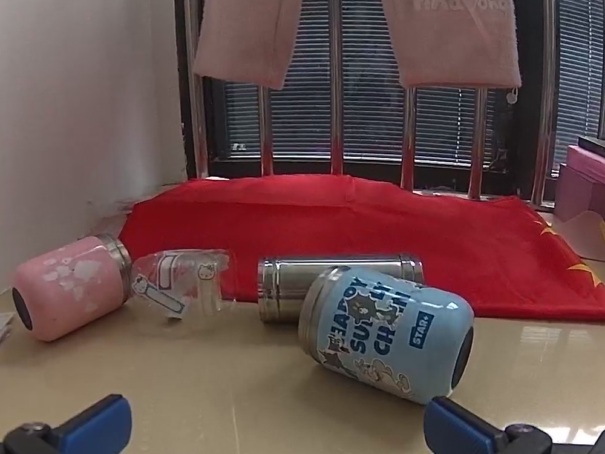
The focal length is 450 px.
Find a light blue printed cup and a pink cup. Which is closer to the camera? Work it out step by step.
Light blue printed cup: at (386, 332), depth ≈ 29.8 cm
Pink cup: at (71, 286), depth ≈ 39.7 cm
Compare the depths: 29.8 < 39.7
Closer: light blue printed cup
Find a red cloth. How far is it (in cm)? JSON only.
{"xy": [494, 253], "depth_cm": 55.2}
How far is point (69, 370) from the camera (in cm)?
37.6
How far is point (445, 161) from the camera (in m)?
0.847
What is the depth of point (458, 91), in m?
0.790
